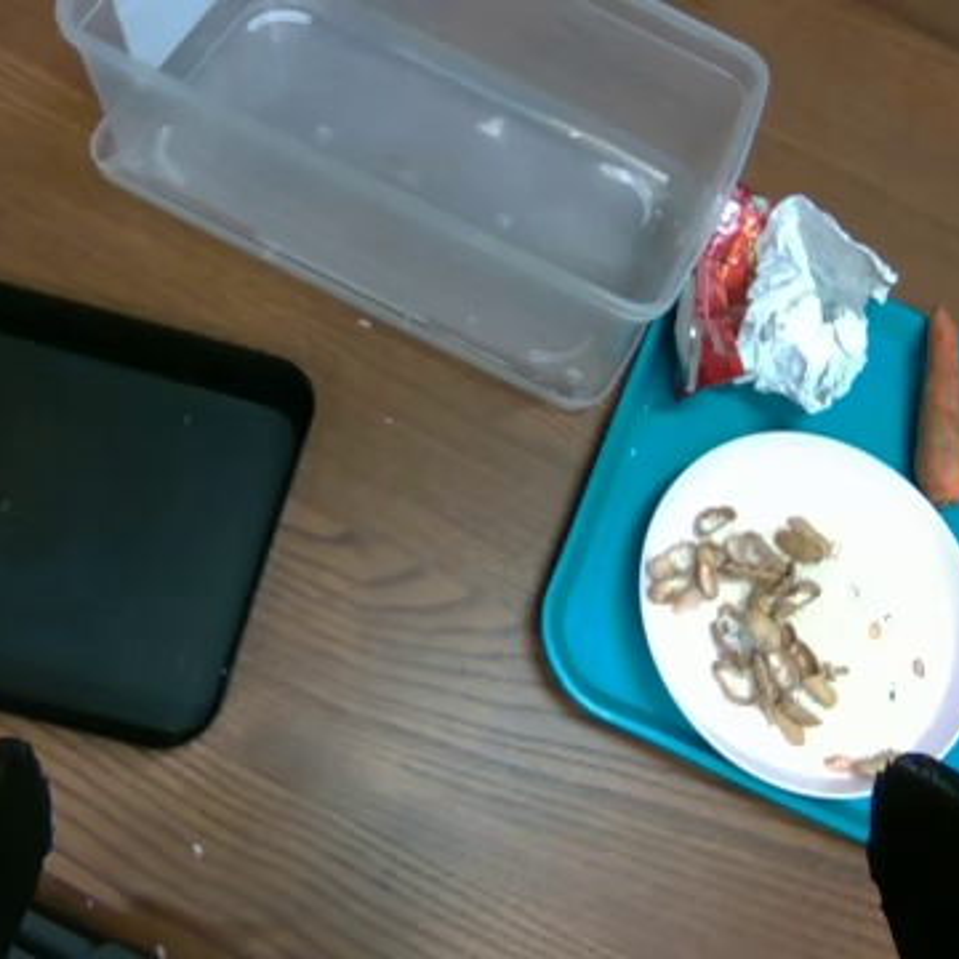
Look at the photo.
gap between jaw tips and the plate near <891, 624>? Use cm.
Around 42.1 cm, I'd say.
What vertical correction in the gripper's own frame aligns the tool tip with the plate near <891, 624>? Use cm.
The gripper should go 19.2 cm down.
